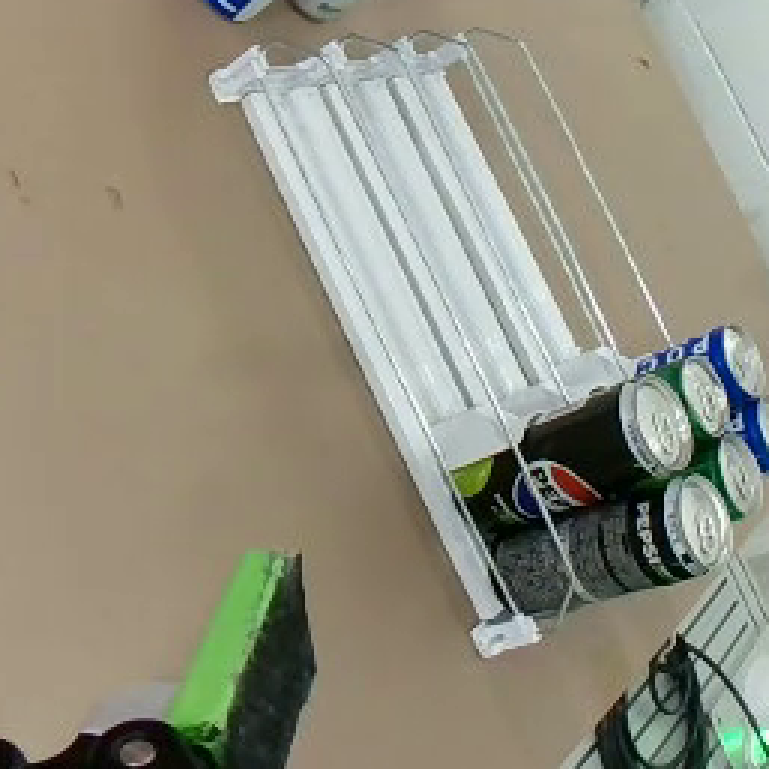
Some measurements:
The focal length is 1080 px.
### The black can seen at (626, 441) width?
a: 54 millimeters
b: 15 millimeters
c: 29 millimeters
a: 54 millimeters

### For this image, determine the depth of the black can seen at (626, 441).
a: 379 millimeters
b: 265 millimeters
c: 776 millimeters
d: 543 millimeters
d: 543 millimeters

